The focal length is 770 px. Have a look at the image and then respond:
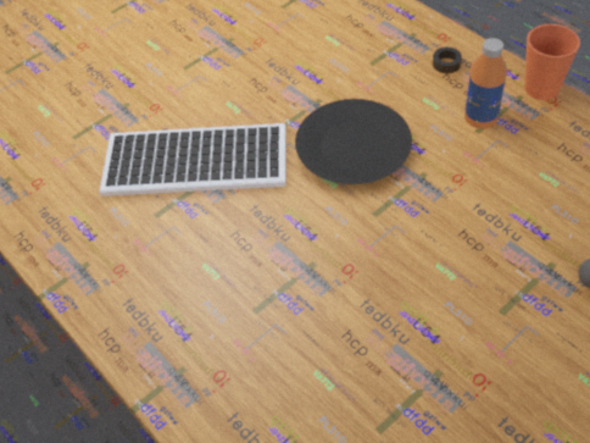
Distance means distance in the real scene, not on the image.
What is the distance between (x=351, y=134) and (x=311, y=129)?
68 mm

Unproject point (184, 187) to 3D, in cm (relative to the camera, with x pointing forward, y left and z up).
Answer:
(123.7, 17.7, 5.5)

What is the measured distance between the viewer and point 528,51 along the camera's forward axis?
4.127ft

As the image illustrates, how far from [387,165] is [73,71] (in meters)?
0.631

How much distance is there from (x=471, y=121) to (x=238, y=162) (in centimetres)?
39.3

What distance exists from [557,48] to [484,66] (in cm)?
18.7

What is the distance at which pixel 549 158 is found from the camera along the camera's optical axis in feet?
4.057

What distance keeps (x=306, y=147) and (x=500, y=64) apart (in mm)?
331

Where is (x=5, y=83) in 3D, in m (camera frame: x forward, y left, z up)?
(1.438, 0.542, 0.258)

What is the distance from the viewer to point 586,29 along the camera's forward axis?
2718mm

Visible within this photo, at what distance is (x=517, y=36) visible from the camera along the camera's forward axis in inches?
107.26

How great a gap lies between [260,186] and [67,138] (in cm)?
36.6

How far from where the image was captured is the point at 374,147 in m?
1.272

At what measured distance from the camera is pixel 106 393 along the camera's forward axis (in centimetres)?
200.4

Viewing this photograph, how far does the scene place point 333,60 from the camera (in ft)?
4.635

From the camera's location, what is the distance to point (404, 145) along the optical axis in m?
1.255

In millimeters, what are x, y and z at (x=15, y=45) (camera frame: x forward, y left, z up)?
(1504, 548, 344)

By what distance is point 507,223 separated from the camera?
3.821ft
